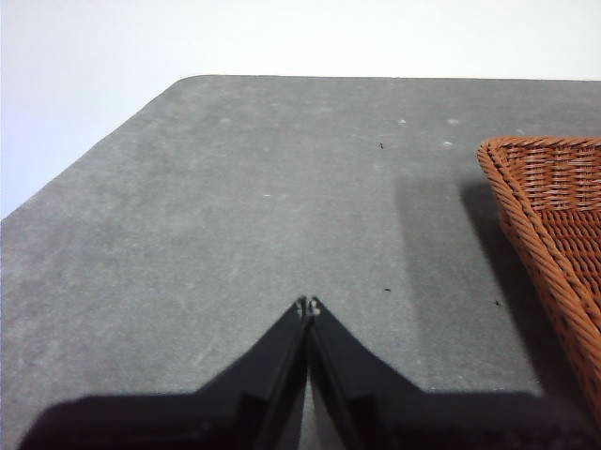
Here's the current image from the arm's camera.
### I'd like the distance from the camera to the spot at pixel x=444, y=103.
Approximately 24.0 in.

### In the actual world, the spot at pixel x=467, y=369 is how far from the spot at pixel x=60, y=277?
roughly 11.3 in

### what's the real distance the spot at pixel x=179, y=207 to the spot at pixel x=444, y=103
16.3 in

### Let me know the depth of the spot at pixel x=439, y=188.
It's roughly 16.3 in from the lens.

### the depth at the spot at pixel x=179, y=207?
I'd say 15.4 in.

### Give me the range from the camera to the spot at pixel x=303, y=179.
It's about 17.1 in away.

